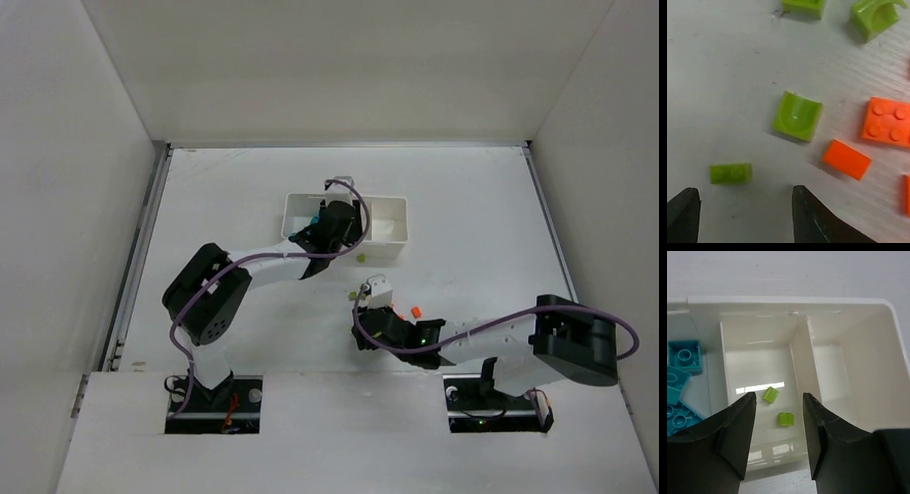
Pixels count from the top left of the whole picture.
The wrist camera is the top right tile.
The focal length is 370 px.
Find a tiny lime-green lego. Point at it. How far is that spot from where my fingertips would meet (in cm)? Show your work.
Where the fingertips would meet: pixel (745, 194), depth: about 14.9 cm
Tiny lime-green lego: pixel (730, 173), depth: about 15.3 cm
Ahead = object depth - fingertip depth = 15.3 - 14.9 = 0.4 cm
Right of the fingertips: about -0.6 cm
Down from the fingertips: about -0.8 cm
Total distance = sqrt(ahead^2 + right^2 + down^2) = sqrt(0.4^2 + (-0.6)^2 + (-0.8)^2) = 1.1 cm
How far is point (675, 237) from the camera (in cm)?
10.9
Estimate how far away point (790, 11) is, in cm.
15.4
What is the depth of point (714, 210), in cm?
16.2
